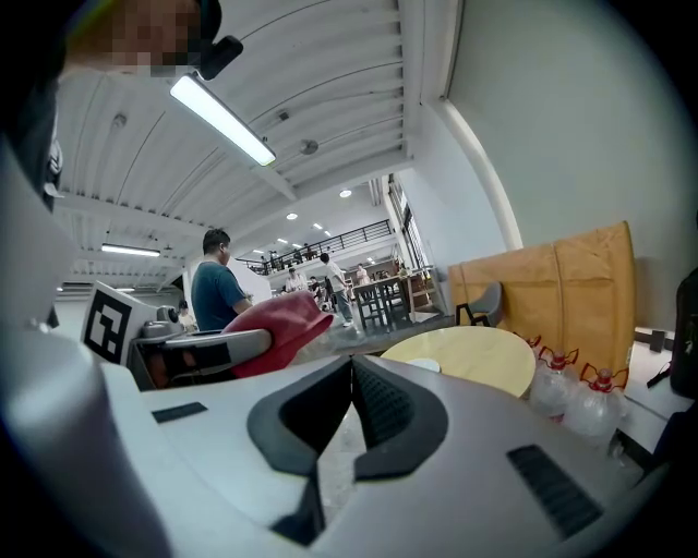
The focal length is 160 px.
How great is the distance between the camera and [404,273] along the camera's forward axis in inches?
97.57

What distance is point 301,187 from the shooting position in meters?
2.521

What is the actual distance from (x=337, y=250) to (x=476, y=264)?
3514 millimetres

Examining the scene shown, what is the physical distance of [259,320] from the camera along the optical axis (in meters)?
0.156

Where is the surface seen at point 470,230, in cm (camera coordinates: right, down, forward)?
(119.9, -42.2, 139.8)

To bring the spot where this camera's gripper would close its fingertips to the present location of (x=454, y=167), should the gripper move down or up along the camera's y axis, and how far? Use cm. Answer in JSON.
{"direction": "up", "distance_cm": 108.3}

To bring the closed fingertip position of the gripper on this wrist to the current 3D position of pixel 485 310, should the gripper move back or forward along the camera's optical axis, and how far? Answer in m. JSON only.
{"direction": "forward", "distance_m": 1.093}

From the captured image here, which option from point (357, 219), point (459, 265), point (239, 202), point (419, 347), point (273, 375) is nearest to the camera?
point (273, 375)

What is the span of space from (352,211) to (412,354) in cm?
421.2

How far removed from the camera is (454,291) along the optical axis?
2.004 m

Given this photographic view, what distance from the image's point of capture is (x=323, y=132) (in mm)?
1646

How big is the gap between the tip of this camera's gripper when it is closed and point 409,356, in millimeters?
668

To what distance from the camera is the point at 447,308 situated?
2.221 metres

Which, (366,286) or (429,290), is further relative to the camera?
(366,286)

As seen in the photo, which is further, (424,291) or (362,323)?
(362,323)

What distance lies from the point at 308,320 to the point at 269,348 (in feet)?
0.187

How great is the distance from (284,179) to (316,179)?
0.536 metres

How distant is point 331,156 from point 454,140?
1.669 metres

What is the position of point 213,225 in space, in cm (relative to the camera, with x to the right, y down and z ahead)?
(-273.0, -94.6, 262.0)

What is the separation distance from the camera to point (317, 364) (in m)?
0.086

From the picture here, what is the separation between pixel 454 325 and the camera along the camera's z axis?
1.904 meters

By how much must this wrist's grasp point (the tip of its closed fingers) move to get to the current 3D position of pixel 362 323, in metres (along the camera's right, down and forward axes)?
(0.228, 0.888, 2.847)

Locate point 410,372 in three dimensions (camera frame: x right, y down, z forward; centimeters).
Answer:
(3.1, 5.1, 7.4)

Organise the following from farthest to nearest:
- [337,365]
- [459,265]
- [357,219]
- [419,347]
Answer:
[357,219]
[459,265]
[419,347]
[337,365]

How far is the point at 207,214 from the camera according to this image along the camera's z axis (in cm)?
226.8

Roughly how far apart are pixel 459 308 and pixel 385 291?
154.2 cm

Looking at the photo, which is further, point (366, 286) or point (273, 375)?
point (366, 286)
